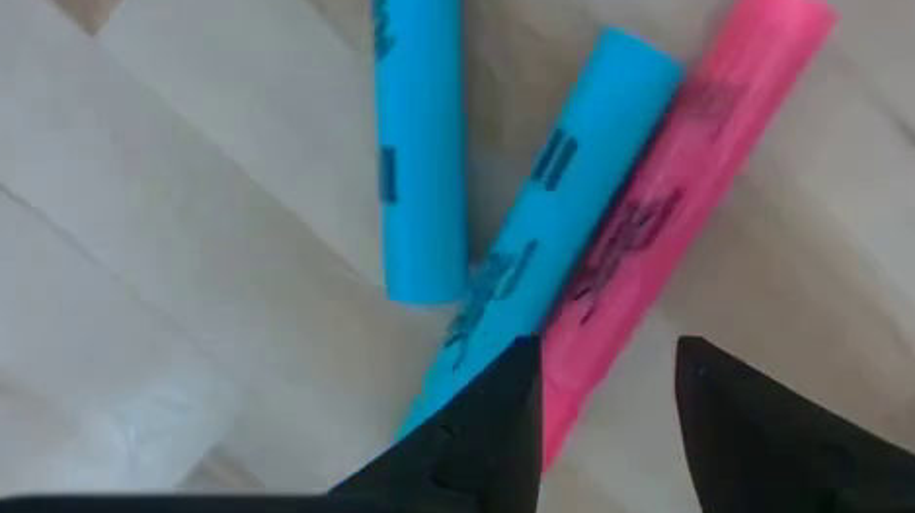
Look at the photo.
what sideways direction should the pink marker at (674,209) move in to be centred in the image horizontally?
left
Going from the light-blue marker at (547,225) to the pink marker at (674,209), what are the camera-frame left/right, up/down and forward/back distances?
2.5 cm right; 0.3 cm up; 0.2 cm back
